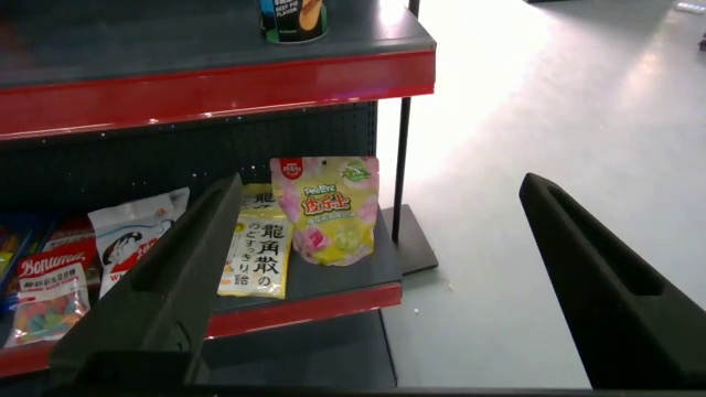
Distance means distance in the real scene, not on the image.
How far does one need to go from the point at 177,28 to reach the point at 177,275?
15.05 inches

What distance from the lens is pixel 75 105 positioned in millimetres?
298

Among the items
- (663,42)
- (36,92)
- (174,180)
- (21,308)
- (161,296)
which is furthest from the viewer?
(663,42)

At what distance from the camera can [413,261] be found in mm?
1264

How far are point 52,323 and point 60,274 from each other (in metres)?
0.080

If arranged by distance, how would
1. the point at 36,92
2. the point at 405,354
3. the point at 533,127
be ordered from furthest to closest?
the point at 533,127, the point at 405,354, the point at 36,92

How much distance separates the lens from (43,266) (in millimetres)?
621

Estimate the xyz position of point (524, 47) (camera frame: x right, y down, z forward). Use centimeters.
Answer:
(115.8, -103.4, 245.1)

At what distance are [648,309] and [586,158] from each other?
6.388ft

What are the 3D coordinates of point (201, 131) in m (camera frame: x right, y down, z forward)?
(-0.291, -0.131, 0.692)

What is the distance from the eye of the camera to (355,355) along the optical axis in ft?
3.107

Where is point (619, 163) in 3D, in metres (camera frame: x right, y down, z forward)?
(1.233, -0.170, 1.682)

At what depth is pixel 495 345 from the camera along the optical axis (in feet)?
3.583

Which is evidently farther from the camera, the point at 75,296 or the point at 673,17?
the point at 673,17

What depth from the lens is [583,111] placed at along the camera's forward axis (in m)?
1.956

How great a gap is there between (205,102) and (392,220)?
41.19 inches

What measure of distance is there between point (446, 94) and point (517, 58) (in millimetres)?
682

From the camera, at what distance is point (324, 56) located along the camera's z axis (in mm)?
317

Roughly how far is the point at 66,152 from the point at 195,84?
543 millimetres

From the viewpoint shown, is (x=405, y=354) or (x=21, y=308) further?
(x=405, y=354)

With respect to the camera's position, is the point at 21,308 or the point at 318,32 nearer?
the point at 318,32

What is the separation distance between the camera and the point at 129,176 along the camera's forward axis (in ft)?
2.404

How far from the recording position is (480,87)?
2.103m
